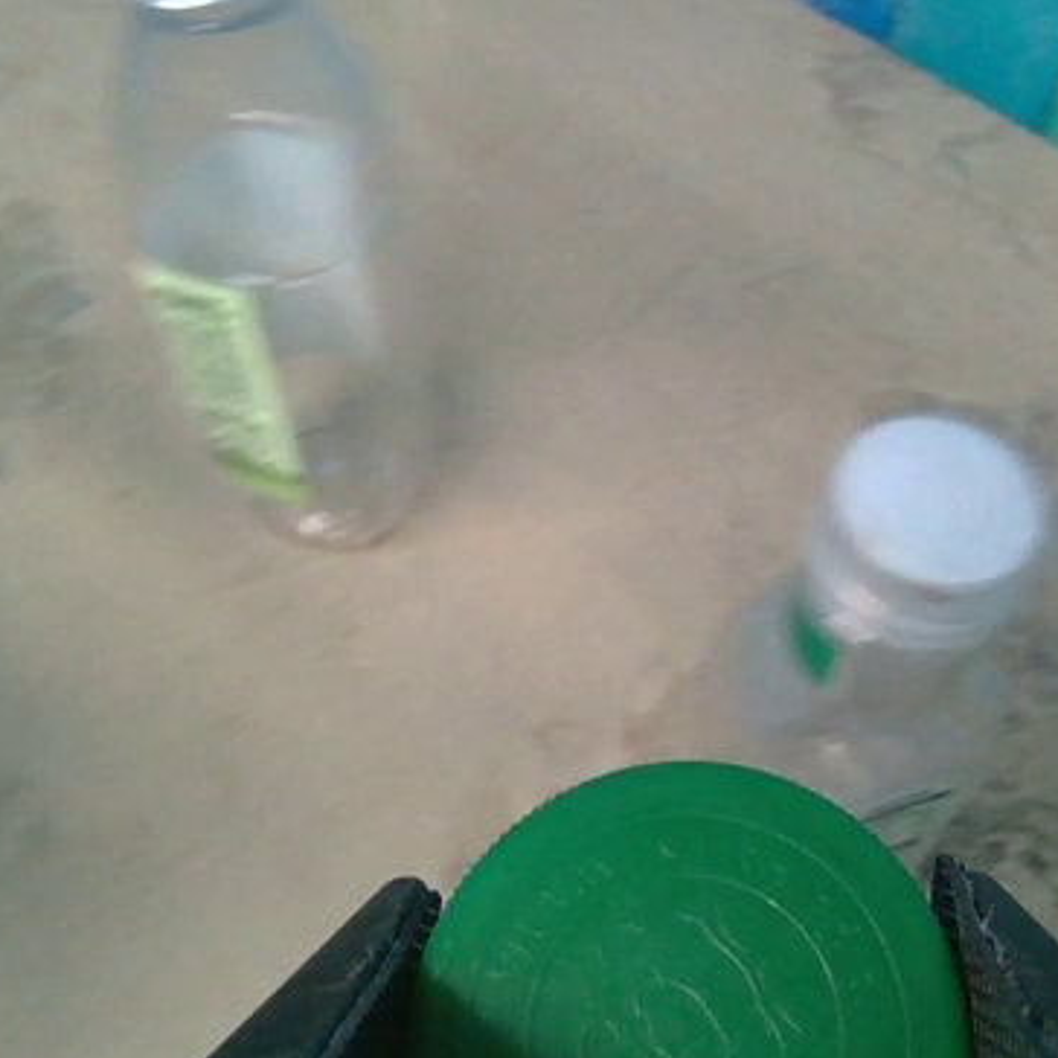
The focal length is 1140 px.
1. Which of the green cap at 693,1033 or the white cap at 925,539 could the wrist camera touch with a shorter straight move?
the green cap
2. Does a leftward nudge carry the white cap at 925,539 toward the centre or away from the centre of the image?
toward the centre
3. Sliding the green cap at 693,1033 straight sideways out of the frame, which way is the shorter trip, left or right?
right
4. If a point cloud filter discards everything nearer than a cutoff distance, which of the white cap at 925,539 or the green cap at 693,1033 could survive while the other is cut?
the white cap
5. Because of the green cap at 693,1033, which side of the frame is the safe lane, left or right?
left
